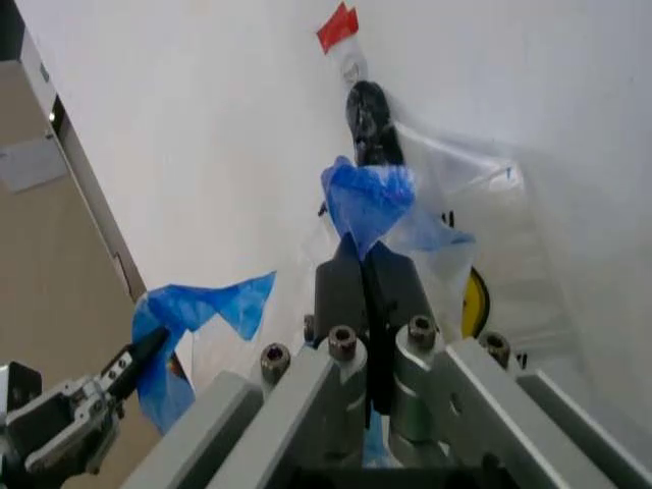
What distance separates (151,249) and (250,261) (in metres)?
0.35

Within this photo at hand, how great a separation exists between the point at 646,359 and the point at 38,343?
232.7 centimetres

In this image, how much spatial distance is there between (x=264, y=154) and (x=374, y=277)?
0.47 metres

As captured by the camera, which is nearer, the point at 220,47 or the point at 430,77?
the point at 430,77

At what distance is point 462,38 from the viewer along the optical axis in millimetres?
358

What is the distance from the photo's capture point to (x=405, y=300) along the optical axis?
0.10m

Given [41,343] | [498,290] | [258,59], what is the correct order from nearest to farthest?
[498,290] < [258,59] < [41,343]

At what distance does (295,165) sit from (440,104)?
0.23m

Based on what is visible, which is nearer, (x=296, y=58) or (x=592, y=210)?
(x=592, y=210)

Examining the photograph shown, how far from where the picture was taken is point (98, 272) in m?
2.02

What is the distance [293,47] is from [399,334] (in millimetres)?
449

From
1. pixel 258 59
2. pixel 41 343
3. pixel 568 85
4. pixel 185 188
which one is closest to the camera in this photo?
pixel 568 85

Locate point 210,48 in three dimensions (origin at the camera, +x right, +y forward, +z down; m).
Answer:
(-0.187, 0.549, -0.247)

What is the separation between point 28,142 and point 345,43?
2306 mm

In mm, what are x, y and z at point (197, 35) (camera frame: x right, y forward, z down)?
(-212, 556, -267)

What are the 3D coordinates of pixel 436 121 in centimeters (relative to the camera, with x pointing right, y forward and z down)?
(13.8, 39.7, -11.2)

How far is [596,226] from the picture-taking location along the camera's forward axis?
34.1cm

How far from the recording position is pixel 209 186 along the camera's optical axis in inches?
25.67

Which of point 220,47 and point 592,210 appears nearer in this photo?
point 592,210

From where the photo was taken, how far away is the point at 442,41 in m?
0.37

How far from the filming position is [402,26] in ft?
1.27

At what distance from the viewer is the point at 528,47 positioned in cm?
33.0

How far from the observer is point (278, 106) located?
0.51m
